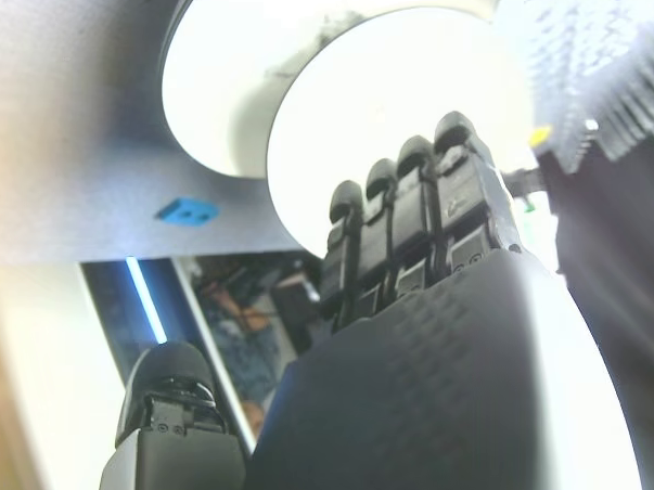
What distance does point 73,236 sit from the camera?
271mm

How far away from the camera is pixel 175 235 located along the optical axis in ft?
1.123

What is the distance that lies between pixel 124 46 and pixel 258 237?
0.297 m

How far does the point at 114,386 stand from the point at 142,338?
0.071 meters

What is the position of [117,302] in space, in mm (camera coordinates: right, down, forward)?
(-297, 84, 532)

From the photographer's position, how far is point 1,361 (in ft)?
1.503

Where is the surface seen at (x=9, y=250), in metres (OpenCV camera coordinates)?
(-0.211, 0.004, 0.252)

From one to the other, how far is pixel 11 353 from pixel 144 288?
17.1 centimetres

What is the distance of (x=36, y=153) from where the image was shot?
0.190m

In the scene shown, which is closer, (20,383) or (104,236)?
(104,236)

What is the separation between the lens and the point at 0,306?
0.469 metres

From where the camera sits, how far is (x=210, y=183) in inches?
11.43

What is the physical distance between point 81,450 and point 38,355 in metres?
0.129

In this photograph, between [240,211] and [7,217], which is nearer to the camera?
[7,217]

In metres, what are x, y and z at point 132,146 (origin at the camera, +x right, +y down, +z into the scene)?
(-0.110, -0.056, 0.216)

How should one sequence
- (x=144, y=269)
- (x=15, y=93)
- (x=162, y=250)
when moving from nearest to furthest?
(x=15, y=93) → (x=162, y=250) → (x=144, y=269)

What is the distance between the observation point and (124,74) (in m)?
0.172

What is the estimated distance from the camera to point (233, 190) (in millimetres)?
316

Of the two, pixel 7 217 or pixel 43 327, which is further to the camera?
pixel 43 327

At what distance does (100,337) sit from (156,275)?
0.125 metres

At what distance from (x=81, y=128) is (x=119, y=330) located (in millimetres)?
408

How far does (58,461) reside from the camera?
432 millimetres

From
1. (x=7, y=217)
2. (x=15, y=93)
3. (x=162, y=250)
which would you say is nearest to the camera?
(x=15, y=93)
